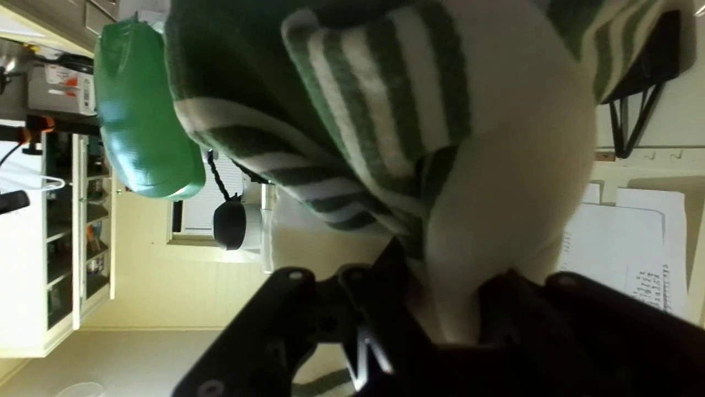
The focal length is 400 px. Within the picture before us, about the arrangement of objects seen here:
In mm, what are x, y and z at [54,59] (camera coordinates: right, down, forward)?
(-1316, -615, 1775)

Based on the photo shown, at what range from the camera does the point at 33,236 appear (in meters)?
1.839

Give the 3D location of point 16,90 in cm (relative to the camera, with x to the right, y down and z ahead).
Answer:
(-151.9, -49.5, 182.1)

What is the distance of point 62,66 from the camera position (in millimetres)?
1839

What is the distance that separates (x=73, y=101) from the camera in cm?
196.3

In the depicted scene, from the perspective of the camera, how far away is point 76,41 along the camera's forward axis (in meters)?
1.611

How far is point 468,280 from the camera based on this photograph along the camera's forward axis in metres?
0.128

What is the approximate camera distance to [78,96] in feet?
6.444

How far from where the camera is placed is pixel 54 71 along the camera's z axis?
1.870 m

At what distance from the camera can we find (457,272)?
0.417 ft

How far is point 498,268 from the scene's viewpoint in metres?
0.126
